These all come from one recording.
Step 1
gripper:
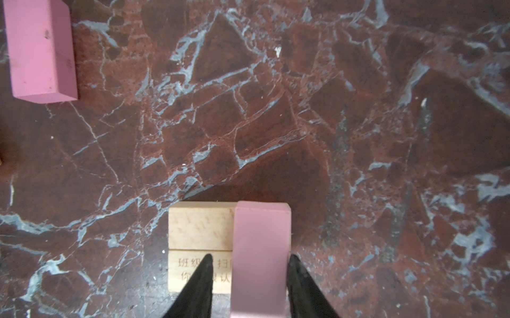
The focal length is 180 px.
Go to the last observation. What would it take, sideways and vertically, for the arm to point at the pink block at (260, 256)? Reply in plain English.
Just 0.3 in to the right and 0.2 in up.
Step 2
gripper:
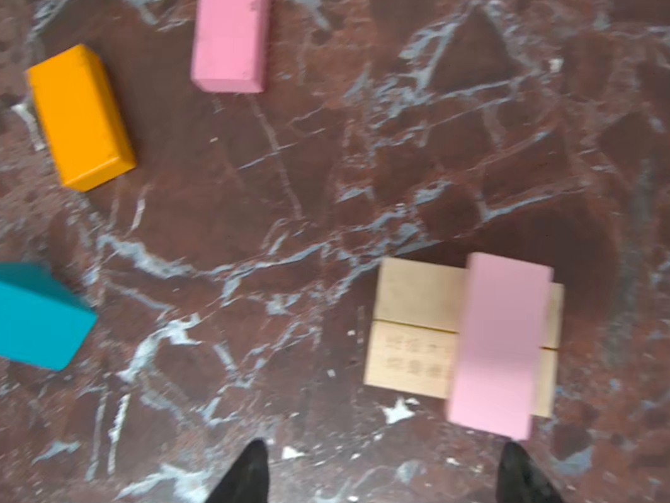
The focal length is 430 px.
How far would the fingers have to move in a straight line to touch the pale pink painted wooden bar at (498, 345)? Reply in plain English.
It measures 3.2 in.
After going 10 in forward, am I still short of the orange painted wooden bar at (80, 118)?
no
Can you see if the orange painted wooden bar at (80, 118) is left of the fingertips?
yes
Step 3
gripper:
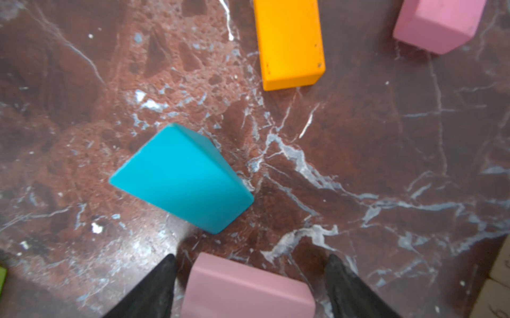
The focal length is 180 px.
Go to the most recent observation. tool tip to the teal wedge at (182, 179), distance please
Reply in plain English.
Something like 2.2 in.
